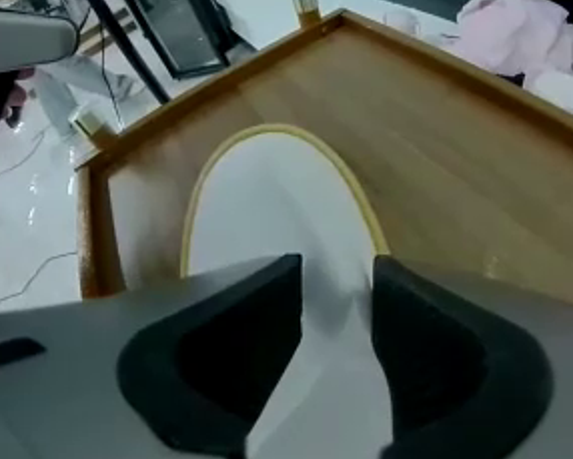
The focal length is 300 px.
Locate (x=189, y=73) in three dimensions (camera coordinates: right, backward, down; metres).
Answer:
(-0.611, -1.623, -0.879)

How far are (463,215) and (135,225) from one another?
0.213 meters

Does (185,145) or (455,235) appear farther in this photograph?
(185,145)

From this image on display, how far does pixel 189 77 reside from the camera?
1.649 meters

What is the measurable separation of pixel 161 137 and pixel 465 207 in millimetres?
242

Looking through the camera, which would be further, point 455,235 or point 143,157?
point 143,157

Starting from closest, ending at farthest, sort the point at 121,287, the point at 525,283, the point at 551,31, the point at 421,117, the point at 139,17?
the point at 525,283, the point at 421,117, the point at 121,287, the point at 551,31, the point at 139,17

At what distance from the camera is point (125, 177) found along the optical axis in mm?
245

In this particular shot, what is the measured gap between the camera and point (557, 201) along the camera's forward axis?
126 mm

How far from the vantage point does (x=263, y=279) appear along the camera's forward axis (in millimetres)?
95

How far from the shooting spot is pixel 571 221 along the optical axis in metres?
0.121

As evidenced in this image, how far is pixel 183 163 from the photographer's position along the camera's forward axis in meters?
0.232

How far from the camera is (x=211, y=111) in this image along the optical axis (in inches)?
9.87

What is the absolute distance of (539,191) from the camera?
132 mm

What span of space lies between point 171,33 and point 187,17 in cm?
15.5

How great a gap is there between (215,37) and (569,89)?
1696mm

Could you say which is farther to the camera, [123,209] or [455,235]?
[123,209]

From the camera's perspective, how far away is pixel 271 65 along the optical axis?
251 mm

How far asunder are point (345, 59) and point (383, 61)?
35 mm

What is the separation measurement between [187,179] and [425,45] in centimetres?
21.0

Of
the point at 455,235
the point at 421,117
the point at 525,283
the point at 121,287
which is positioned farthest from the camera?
the point at 121,287

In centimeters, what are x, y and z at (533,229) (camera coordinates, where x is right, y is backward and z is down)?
(12.3, -12.9, 0.9)

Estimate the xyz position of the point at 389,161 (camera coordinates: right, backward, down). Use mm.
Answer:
(63, -175, -39)
